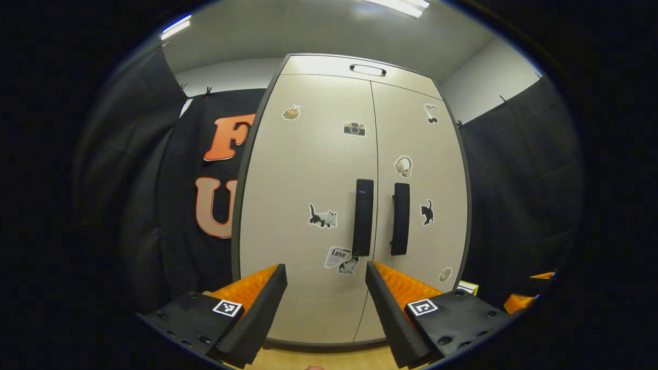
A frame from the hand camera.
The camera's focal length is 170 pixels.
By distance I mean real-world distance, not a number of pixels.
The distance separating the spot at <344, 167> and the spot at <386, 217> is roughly 13.2 centimetres.
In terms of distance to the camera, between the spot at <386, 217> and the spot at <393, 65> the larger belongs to the spot at <393, 65>.
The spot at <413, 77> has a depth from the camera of 40.9 centimetres.
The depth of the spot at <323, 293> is 26.5 centimetres.
